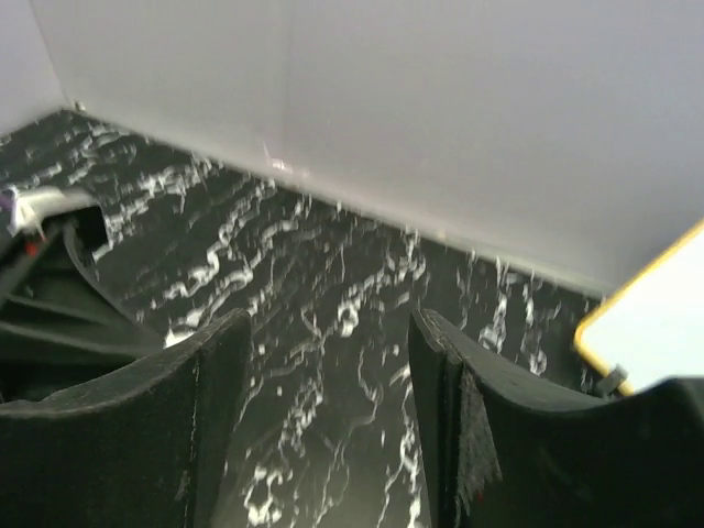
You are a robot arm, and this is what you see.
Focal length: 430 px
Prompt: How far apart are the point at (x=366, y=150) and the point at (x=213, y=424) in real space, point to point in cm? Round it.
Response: 51 centimeters.

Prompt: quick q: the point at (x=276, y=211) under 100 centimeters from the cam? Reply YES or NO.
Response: YES.

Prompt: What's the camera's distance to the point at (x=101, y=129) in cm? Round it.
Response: 66 centimeters.

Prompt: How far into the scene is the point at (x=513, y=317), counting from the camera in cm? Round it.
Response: 50 centimeters.

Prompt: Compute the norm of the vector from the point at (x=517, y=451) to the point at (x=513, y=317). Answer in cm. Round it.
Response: 47 centimeters.

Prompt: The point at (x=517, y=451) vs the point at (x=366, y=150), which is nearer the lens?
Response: The point at (x=517, y=451).

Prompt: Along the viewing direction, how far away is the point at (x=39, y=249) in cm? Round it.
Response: 25 centimeters.

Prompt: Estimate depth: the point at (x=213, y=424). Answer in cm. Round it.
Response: 11 centimeters.

